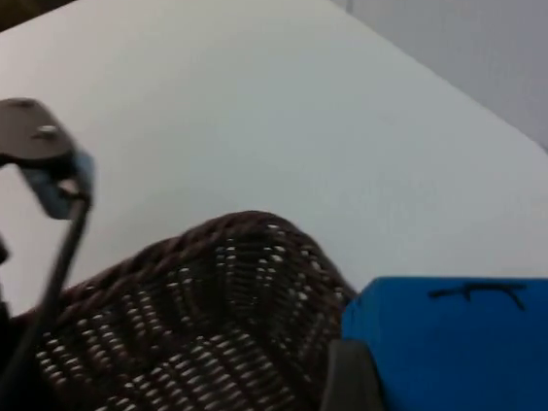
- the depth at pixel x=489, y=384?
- around 10 centimetres
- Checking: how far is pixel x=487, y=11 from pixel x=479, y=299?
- around 51 centimetres
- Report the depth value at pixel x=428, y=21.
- around 61 centimetres
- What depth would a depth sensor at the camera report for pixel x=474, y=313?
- around 10 centimetres
